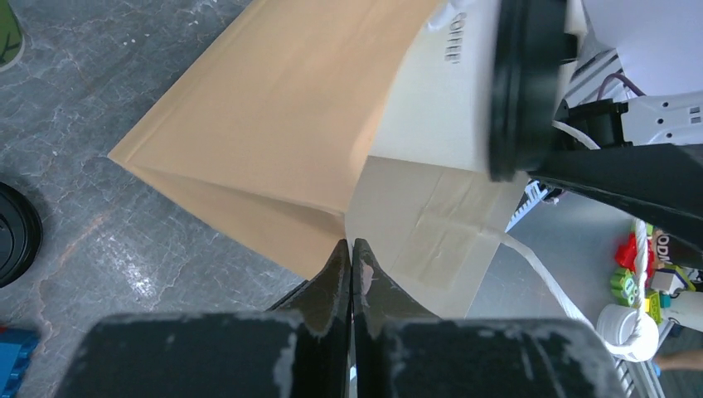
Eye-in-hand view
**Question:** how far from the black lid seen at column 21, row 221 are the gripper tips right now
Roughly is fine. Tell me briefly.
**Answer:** Around 28 cm to the black lid seen at column 21, row 221.

